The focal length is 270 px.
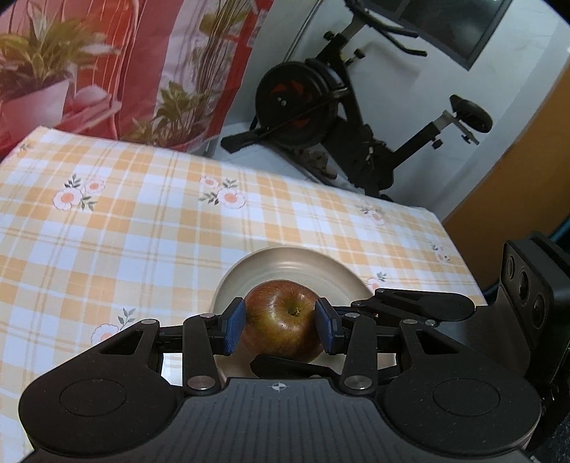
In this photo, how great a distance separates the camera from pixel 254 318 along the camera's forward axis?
0.150 meters

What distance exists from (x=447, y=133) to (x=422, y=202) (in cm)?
42.2

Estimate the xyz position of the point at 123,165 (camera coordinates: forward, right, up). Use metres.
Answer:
(0.303, -0.210, 0.102)

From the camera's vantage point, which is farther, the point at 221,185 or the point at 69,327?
the point at 221,185

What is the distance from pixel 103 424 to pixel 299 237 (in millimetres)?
320

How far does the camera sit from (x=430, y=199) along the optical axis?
1.303 metres

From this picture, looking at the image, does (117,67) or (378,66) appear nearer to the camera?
(117,67)

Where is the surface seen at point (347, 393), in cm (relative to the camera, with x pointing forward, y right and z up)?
(5.7, 1.7, -3.8)

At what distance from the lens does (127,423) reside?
0.040 m

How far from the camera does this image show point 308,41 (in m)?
1.229

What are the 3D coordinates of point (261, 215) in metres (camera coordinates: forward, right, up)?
(0.347, -0.024, 0.034)

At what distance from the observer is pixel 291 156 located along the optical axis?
1.418m

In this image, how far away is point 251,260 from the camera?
0.261 meters

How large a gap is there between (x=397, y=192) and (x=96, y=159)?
144.7 cm

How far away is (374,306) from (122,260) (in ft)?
0.756

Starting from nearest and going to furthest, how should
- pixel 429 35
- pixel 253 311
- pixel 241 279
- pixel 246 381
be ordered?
1. pixel 246 381
2. pixel 253 311
3. pixel 241 279
4. pixel 429 35

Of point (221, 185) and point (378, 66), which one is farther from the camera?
point (378, 66)

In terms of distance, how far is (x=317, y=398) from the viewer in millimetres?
55

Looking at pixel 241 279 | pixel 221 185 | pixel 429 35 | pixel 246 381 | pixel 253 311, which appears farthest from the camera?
pixel 429 35

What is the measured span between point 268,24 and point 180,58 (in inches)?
33.41

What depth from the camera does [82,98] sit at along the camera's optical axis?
1.143ft

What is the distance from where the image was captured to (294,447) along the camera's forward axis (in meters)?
0.040

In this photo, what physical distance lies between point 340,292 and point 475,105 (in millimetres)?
946
